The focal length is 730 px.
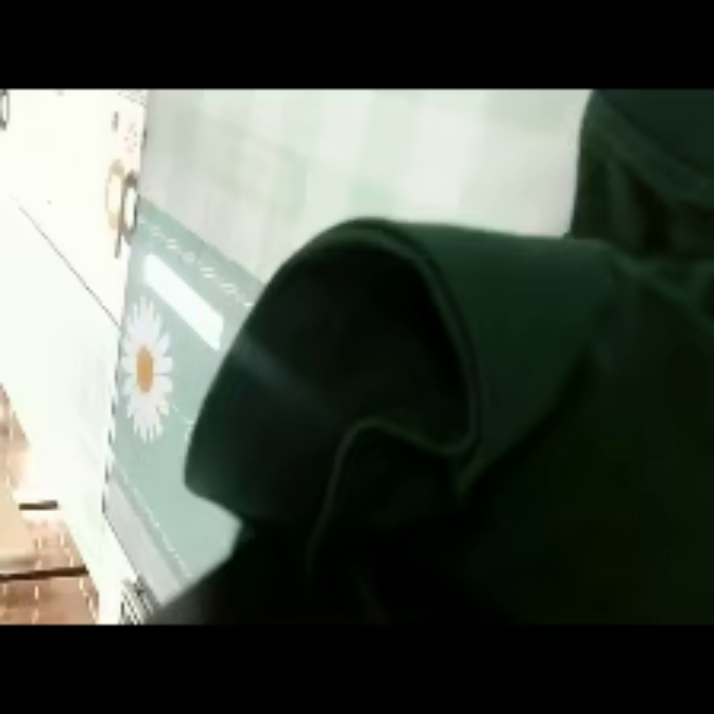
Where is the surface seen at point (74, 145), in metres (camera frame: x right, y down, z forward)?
(-0.251, -0.269, 0.780)

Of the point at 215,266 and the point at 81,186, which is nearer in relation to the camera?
the point at 215,266

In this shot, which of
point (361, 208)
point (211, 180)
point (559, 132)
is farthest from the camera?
point (211, 180)

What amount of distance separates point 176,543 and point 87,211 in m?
0.369

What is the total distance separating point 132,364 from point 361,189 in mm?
377

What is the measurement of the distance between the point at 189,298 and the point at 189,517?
173mm

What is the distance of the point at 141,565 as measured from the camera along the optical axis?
2.273ft

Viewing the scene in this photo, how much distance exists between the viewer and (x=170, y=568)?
0.628 metres

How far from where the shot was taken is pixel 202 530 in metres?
0.558

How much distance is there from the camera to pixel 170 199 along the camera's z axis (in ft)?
1.864

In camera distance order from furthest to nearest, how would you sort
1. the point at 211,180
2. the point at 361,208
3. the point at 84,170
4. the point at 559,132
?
the point at 84,170 → the point at 211,180 → the point at 361,208 → the point at 559,132

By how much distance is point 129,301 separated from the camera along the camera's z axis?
0.669 meters

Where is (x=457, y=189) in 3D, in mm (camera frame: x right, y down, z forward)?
(61, -86, 302)

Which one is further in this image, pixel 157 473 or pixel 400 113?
pixel 157 473

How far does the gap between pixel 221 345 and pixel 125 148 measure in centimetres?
25.4

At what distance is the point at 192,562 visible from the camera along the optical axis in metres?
0.580

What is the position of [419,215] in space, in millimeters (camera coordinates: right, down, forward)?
(48, -80, 322)

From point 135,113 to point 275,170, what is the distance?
0.836 ft

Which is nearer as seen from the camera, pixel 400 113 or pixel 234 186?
pixel 400 113

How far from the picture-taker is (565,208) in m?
0.257

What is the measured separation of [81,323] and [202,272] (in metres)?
0.331

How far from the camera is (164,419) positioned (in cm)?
61.1

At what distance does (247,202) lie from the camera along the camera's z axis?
0.461 meters
